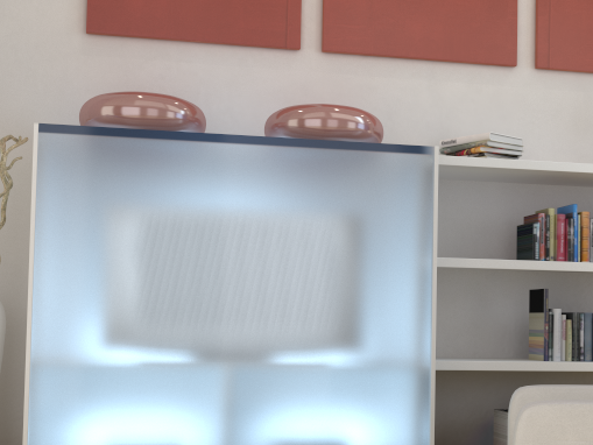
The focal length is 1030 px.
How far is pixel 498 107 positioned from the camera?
206 inches

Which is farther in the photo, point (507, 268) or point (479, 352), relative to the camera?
point (479, 352)

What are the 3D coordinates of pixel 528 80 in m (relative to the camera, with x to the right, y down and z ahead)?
(1.19, -0.72, 5.26)

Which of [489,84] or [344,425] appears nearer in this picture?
[344,425]

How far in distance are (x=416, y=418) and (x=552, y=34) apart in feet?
7.17

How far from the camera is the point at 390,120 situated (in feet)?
16.8

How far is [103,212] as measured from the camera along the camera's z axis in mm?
4184

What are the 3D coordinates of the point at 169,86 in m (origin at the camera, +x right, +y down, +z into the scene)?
(-0.60, -0.64, 4.96)

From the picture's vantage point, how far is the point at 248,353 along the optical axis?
4228mm

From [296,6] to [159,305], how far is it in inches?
67.9

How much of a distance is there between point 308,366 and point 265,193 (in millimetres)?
736

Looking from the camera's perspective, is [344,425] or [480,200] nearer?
[344,425]

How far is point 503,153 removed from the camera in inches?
190

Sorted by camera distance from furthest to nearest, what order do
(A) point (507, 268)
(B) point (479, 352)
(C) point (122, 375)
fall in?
(B) point (479, 352) > (A) point (507, 268) > (C) point (122, 375)

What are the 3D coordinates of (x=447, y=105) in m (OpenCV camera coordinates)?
(0.76, -0.59, 5.18)

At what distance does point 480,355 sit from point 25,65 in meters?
2.57

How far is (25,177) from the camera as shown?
481cm

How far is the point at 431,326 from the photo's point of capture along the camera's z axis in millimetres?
4366

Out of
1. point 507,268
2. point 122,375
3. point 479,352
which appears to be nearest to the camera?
point 122,375

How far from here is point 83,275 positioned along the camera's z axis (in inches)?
163

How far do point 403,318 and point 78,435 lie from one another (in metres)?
1.40

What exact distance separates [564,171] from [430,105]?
0.78 metres

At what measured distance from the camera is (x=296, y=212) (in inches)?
170
